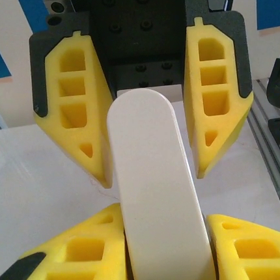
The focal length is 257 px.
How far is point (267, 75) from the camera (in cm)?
66.2
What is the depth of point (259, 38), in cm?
61.5
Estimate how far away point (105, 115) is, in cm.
12.2
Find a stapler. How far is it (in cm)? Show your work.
Location: (151, 168)
Edges: (120, 197), (193, 183)
Apparent span = √((193 - 120)² + (197 - 183)²) = 74 px
Real span ≈ 2.1 cm
Depth = focal length × real span / apparent span = 257 × 2.1 / 74 = 7.3 cm
